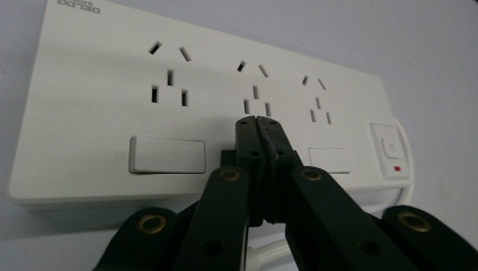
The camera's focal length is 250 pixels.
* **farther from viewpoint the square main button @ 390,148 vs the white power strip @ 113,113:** square main button
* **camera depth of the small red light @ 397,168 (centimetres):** 16
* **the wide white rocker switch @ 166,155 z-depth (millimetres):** 98
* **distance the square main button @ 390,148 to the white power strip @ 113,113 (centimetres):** 17
